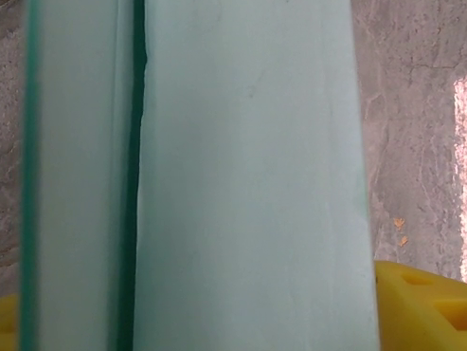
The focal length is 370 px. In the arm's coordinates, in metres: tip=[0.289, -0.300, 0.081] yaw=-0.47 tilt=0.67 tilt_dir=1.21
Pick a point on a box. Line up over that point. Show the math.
Box: at (247, 152)
Spot straight below the gripper: (257, 282)
Gap right in the picture: about 0.002 m
Gap up in the picture: about 0.026 m
Picture right, in the arm's axes = (cos(yaw), sin(yaw)) = (cos(-0.47), sin(-0.47)) = (0.892, -0.453)
Picture up, in the arm's axes = (-sin(yaw), cos(yaw)) = (0.453, 0.892)
Move = gap right * picture right + gap up * picture up = 0.002 * (0.892, -0.453) + 0.026 * (0.453, 0.892) = (0.014, 0.022) m
Target = tip + move = (0.289, -0.300) + (0.014, 0.022) = (0.303, -0.278) m
Distance to move = sqrt(0.014^2 + 0.022^2) = 0.026 m
Lined up before moving (within 0.02 m)? 0.026 >= 0.02, so no
